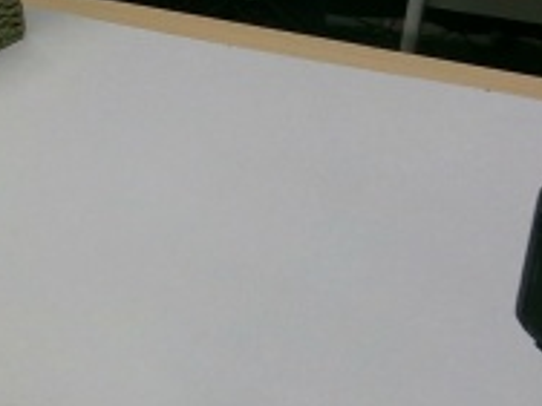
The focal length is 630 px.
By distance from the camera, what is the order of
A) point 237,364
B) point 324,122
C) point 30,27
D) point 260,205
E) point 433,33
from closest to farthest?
point 237,364
point 260,205
point 324,122
point 30,27
point 433,33

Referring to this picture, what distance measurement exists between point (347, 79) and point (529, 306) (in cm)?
39.7

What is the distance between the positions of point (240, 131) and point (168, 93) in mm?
73

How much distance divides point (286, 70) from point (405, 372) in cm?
28.0

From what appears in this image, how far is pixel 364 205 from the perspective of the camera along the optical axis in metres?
0.359

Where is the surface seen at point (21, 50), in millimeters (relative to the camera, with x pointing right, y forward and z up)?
(-213, 503, 131)

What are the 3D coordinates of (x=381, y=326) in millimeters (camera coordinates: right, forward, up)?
(46, 291, -54)

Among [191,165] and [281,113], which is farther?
[281,113]

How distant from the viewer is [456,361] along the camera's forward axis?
28.0 centimetres

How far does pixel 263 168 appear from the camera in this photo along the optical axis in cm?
38.1

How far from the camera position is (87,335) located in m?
0.270

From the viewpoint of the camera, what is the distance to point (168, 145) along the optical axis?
1.302 feet

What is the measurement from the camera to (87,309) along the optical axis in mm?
282

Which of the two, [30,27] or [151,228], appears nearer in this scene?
[151,228]

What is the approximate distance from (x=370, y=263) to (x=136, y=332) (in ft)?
0.393

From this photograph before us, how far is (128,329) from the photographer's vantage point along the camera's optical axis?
27.6 centimetres

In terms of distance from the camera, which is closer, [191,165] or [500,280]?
[500,280]

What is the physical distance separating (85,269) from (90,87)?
19.9 cm

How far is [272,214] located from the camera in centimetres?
34.7

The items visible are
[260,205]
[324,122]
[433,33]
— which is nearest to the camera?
[260,205]

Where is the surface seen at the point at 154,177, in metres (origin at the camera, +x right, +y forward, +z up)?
(-0.070, 0.367, 0.015)

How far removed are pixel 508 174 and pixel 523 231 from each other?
5.3 cm

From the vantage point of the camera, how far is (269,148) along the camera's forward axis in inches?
15.70
